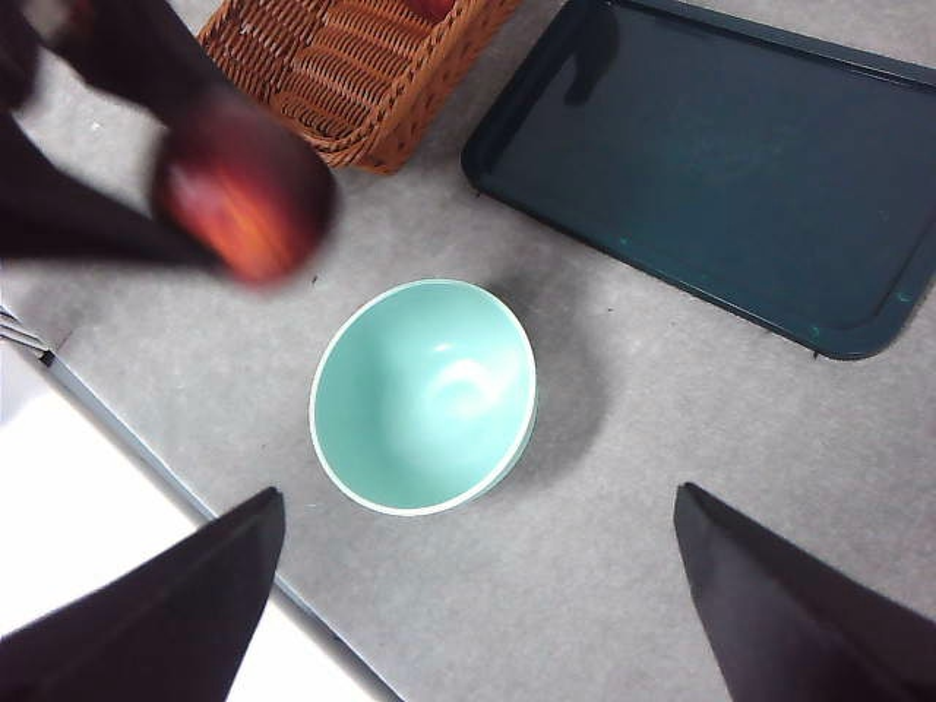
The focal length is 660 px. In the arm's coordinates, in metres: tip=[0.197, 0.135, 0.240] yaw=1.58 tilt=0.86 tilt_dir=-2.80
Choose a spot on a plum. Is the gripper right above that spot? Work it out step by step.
Plum: at (244, 206)
Going straight down, the gripper lands at: (644, 595)
Gap right in the image ≈ -0.055 m
Gap up in the image ≈ 0.071 m
Image right, in the arm's axes = (cos(yaw), sin(yaw)) = (cos(1.58), sin(1.58)) = (-0.009, 1.000)
Image up, in the arm's axes = (-sin(yaw), cos(yaw)) = (-1.000, -0.009)
Move = gap right * image right + gap up * image up = -0.055 * (-0.009, 1.000) + 0.071 * (-1.000, -0.009) = (-0.071, -0.056) m
Goal = tip + move = (0.197, 0.135) + (-0.071, -0.056) = (0.126, 0.079) m
Length of the move = sqrt((-0.071)^2 + (-0.056)^2) = 0.090 m
Lined up (within 0.02 m)? 0.090 >= 0.02, so no
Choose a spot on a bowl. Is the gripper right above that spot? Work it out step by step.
Bowl: at (424, 398)
Going straight down, the gripper lands at: (644, 595)
Gap right in the image ≈ -0.112 m
Gap up in the image ≈ 0.106 m
Image right, in the arm's axes = (cos(yaw), sin(yaw)) = (cos(1.58), sin(1.58)) = (-0.009, 1.000)
Image up, in the arm's axes = (-sin(yaw), cos(yaw)) = (-1.000, -0.009)
Move = gap right * image right + gap up * image up = -0.112 * (-0.009, 1.000) + 0.106 * (-1.000, -0.009) = (-0.105, -0.113) m
Goal = tip + move = (0.197, 0.135) + (-0.105, -0.113) = (0.092, 0.022) m
Length of the move = sqrt((-0.105)^2 + (-0.113)^2) = 0.154 m
Lined up (within 0.02 m)? 0.154 >= 0.02, so no
